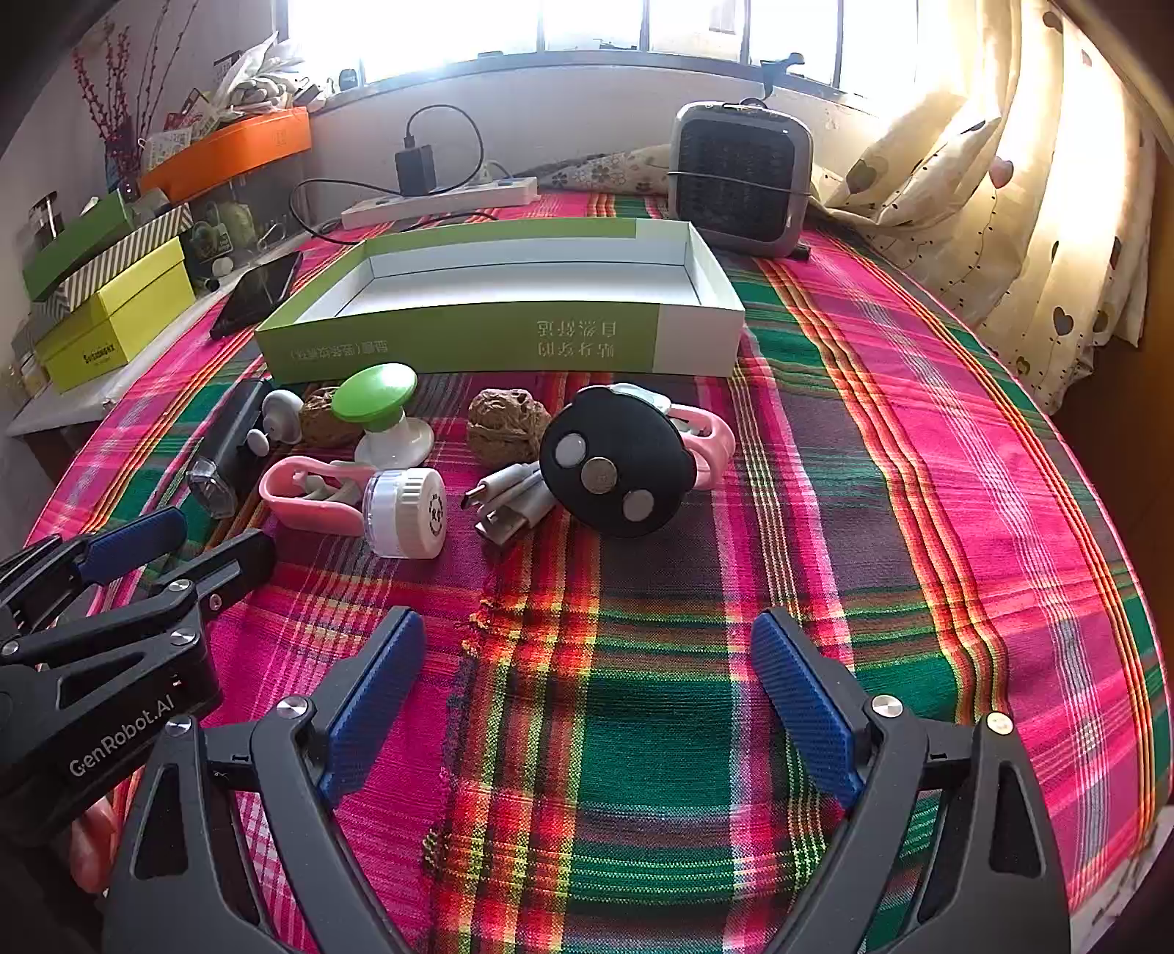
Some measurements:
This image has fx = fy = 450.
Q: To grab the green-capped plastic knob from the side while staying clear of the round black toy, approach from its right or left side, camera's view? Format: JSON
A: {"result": "left"}
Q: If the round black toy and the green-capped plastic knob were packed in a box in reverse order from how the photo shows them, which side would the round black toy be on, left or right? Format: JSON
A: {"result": "left"}
